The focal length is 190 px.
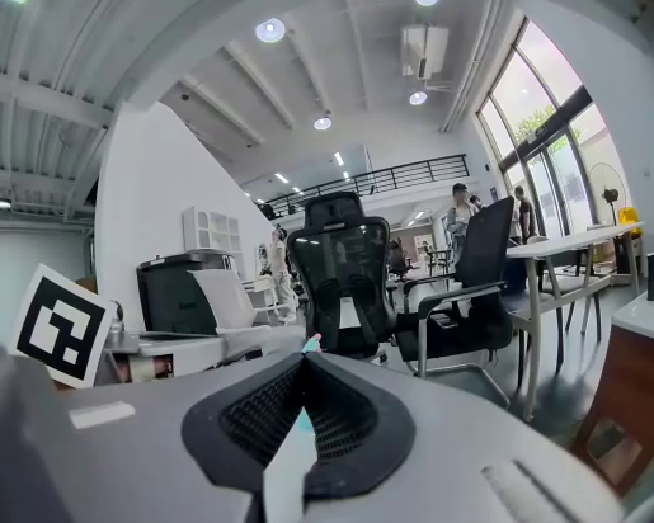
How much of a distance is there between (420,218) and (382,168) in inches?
80.86

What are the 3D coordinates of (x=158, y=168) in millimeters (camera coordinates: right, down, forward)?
(-2160, -1229, 1779)

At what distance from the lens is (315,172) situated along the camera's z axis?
5.942 metres

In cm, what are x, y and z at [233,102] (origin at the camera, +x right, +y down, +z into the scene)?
(-262.9, -470.5, 420.6)

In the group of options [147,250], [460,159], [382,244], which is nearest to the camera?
[382,244]

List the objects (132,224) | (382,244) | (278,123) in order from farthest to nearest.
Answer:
1. (278,123)
2. (132,224)
3. (382,244)

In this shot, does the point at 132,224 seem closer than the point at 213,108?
Yes

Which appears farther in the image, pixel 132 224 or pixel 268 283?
pixel 268 283

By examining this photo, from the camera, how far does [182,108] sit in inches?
141.61

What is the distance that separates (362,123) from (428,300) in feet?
20.439

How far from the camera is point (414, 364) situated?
3.744 ft

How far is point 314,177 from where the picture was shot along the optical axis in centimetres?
602.1

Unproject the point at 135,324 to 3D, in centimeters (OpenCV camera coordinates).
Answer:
(-123.4, 42.2, 86.0)

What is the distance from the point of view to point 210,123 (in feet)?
14.792

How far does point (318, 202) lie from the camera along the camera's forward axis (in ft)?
2.973

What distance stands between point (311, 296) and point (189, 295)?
2.414ft

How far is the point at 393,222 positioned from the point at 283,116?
4.949 metres

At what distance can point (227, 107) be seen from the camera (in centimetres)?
429.4

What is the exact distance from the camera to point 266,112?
4.876m

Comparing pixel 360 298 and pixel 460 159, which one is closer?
pixel 360 298

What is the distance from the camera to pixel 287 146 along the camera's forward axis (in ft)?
18.749

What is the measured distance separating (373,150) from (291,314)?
5.174 meters

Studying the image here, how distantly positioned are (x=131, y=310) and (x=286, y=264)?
85.39 inches
